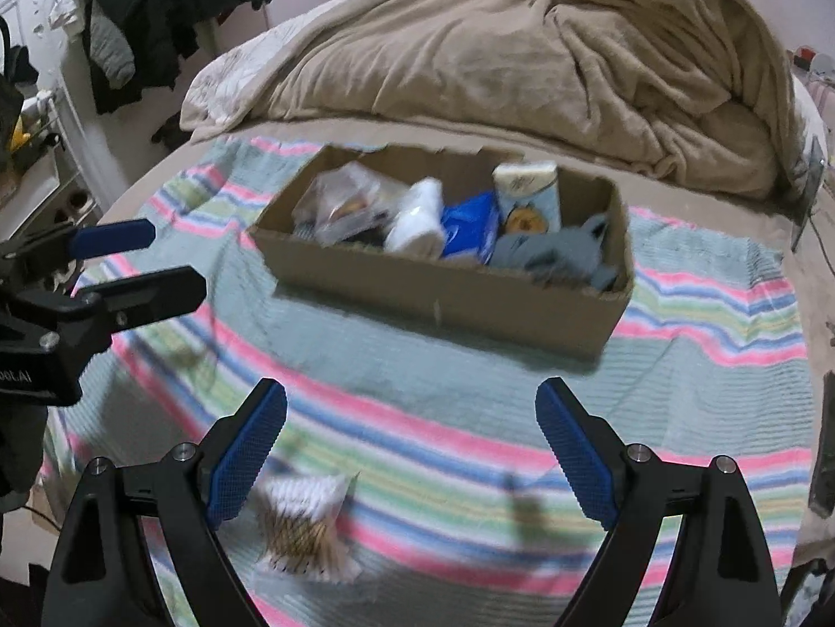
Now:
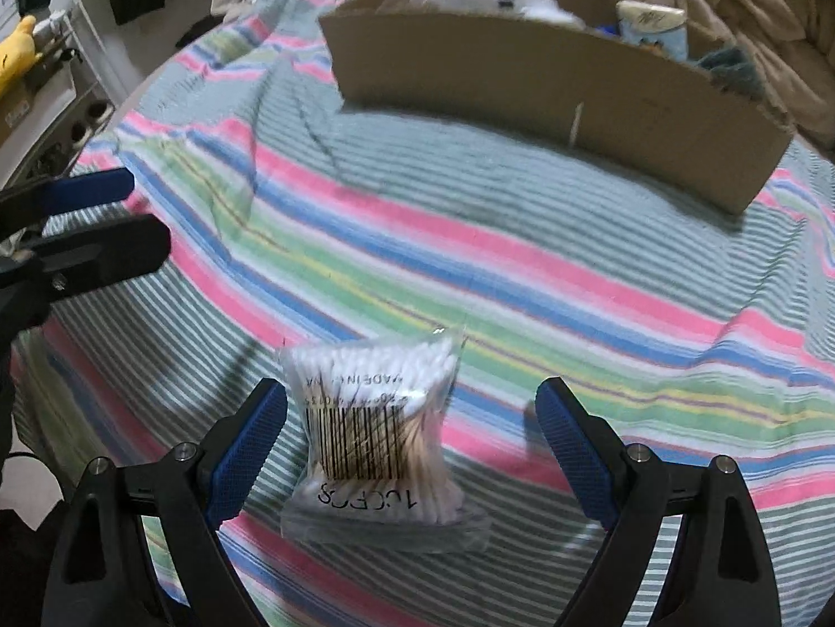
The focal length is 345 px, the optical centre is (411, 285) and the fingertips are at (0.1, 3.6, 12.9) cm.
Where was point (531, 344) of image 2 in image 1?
[403, 475]
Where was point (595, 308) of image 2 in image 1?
[449, 450]
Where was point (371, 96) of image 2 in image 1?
[295, 281]
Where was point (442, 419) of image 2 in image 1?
[339, 523]
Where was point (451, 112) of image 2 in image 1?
[353, 299]
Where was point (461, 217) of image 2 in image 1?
[353, 392]
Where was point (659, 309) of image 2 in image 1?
[499, 449]
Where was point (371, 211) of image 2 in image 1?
[295, 383]
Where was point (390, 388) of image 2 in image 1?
[304, 505]
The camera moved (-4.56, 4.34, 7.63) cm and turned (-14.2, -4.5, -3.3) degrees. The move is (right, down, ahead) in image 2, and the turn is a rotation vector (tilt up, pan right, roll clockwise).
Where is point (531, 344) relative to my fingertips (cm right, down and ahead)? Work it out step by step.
Same point in image 1: (403, 475)
Lens distortion: too large to triangulate
Depth by eye ≈ 13.6 cm
Right of the camera ≈ 5.0 cm
Down from the camera ≈ 2.5 cm
From the fingertips = (right, down, depth) - fingertips = (5.0, 2.5, 13.6) - (0.1, 3.6, 12.9) = (4.9, -1.1, 0.7) cm
Is that point where the fingertips would close? maybe
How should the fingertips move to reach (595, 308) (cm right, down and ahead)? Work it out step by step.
Same point in image 1: (449, 450)
Lens distortion: too large to triangulate
Depth by eye ≈ 13.3 cm
Right of the camera ≈ 8.0 cm
Down from the camera ≈ 1.0 cm
From the fingertips = (right, down, depth) - fingertips = (8.0, 1.0, 13.3) - (0.1, 3.6, 12.9) = (7.9, -2.6, 0.4) cm
Is that point where the fingertips would close? no
